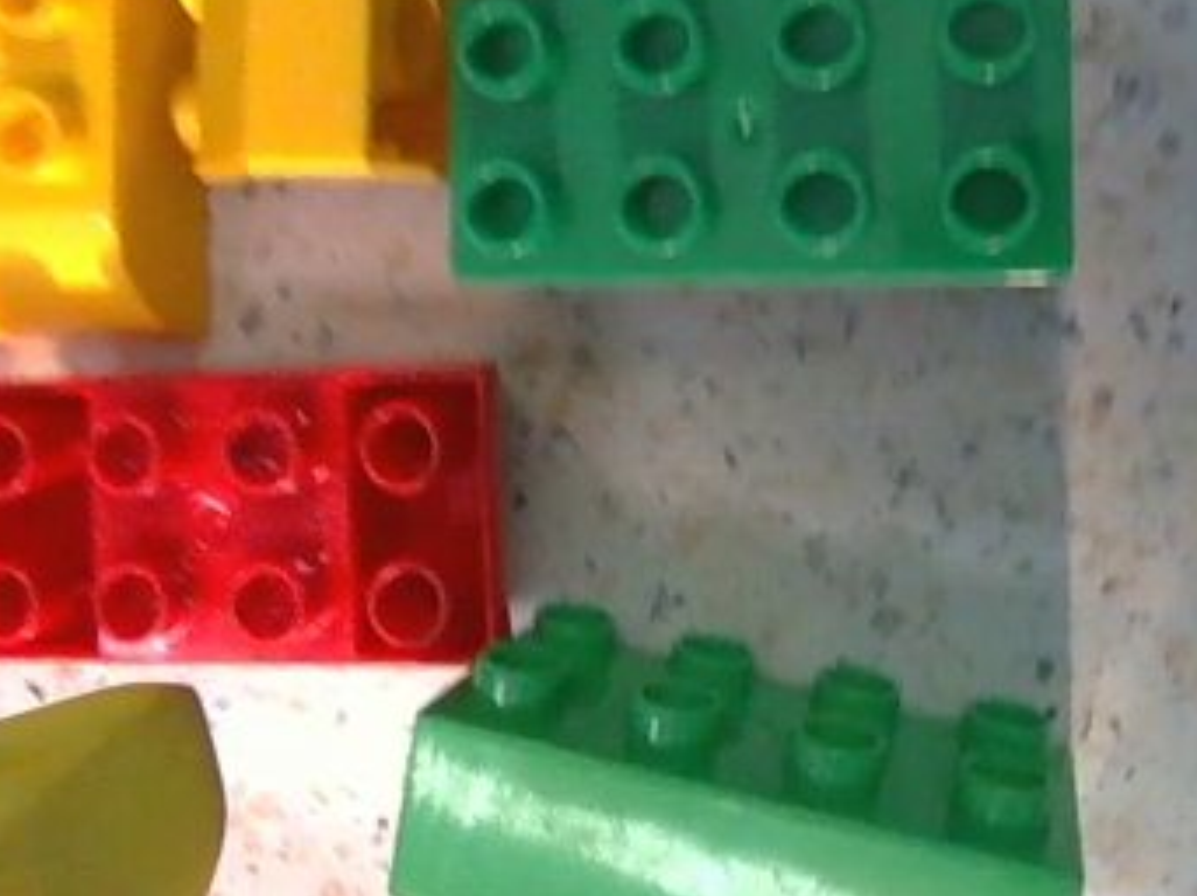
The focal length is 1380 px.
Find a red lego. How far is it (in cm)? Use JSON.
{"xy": [229, 512], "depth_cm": 14.7}
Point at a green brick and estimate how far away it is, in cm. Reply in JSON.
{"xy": [848, 859], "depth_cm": 12.1}
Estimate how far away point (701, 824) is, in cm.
12.4
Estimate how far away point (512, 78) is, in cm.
13.9
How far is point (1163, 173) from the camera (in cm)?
14.8
